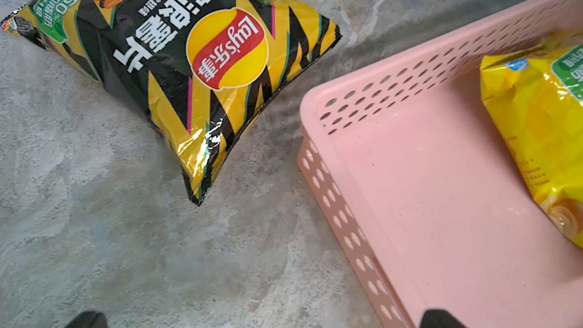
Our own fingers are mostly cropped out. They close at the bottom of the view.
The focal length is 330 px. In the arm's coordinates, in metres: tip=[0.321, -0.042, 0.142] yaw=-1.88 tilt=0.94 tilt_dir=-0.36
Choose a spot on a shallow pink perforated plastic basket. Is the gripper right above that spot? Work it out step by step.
Shallow pink perforated plastic basket: at (447, 238)
Spot straight below the gripper: (249, 322)
Gap right in the image ≈ 0.150 m
Gap up in the image ≈ 0.052 m
Image right, in the arm's axes = (cos(yaw), sin(yaw)) = (cos(-1.88), sin(-1.88)) = (-0.304, -0.953)
Image up, in the arm's axes = (-sin(yaw), cos(yaw)) = (0.953, -0.304)
Move = gap right × image right + gap up × image up = 0.150 × (-0.304, -0.953) + 0.052 × (0.953, -0.304) = (0.004, -0.159) m
Target = tip + move = (0.321, -0.042) + (0.004, -0.159) = (0.325, -0.201) m
Distance to move = √(0.004² + (-0.159)²) = 0.159 m
Lined up (within 0.02 m)? 0.159 ≥ 0.02, so no
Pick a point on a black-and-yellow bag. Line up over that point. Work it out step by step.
Black-and-yellow bag: at (167, 29)
Spot straight below the gripper: (249, 322)
Gap right in the image ≈ -0.061 m
Gap up in the image ≈ 0.169 m
Image right, in the arm's axes = (cos(yaw), sin(yaw)) = (cos(-1.88), sin(-1.88)) = (-0.304, -0.953)
Image up, in the arm's axes = (-sin(yaw), cos(yaw)) = (0.953, -0.304)
Move = gap right × image right + gap up × image up = -0.061 × (-0.304, -0.953) + 0.169 × (0.953, -0.304) = (0.180, 0.007) m
Target = tip + move = (0.321, -0.042) + (0.180, 0.007) = (0.501, -0.035) m
Distance to move = √(0.180² + 0.007²) = 0.180 m
Lined up before the move (within 0.02 m)? 0.180 ≥ 0.02, so no
